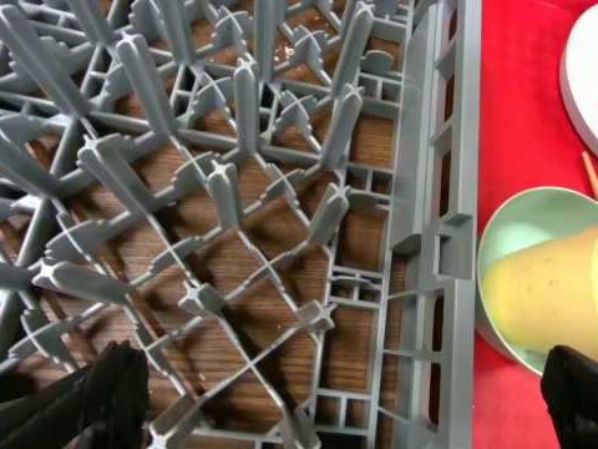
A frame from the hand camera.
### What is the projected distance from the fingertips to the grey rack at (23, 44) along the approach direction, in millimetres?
131 millimetres.

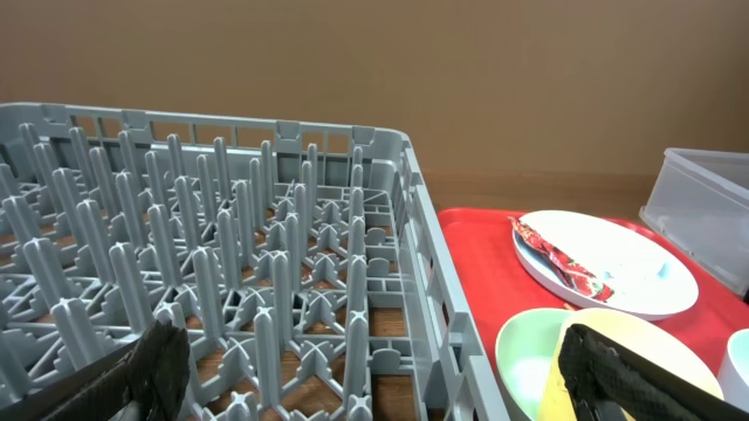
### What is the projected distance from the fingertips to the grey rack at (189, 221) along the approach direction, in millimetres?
242 millimetres.

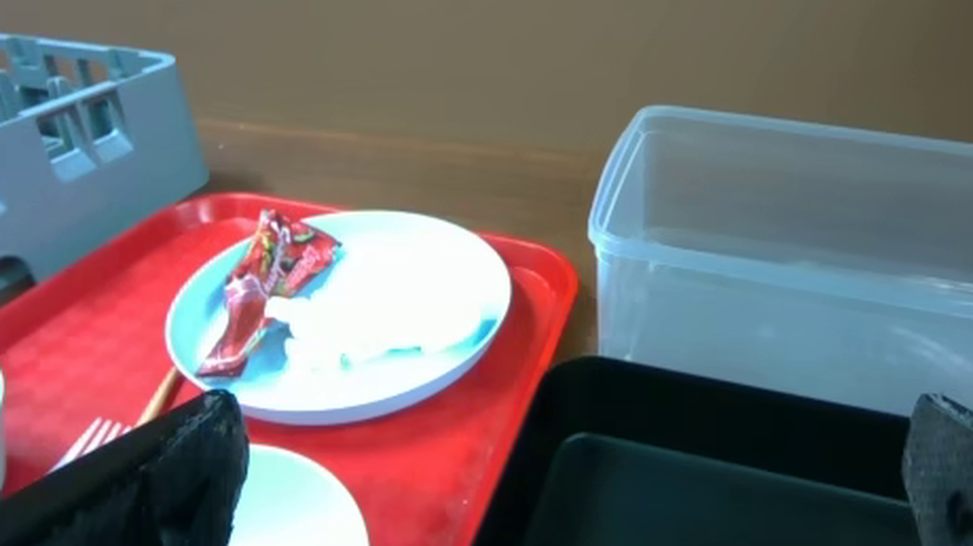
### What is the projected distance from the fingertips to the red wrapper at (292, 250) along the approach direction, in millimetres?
297 millimetres.

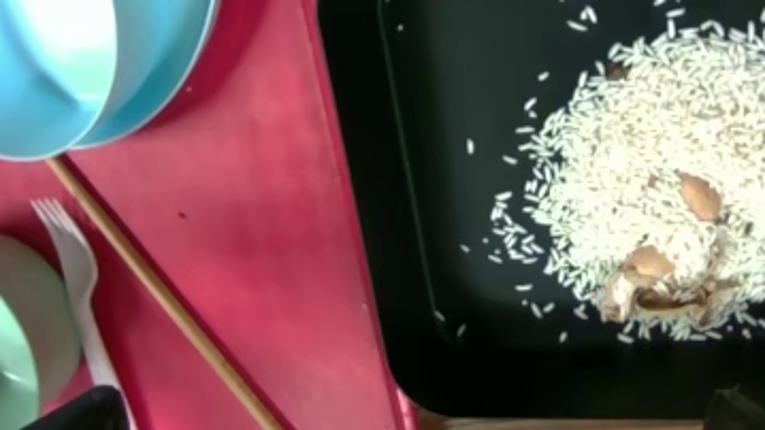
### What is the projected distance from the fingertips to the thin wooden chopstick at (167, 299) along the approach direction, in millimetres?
212 millimetres.

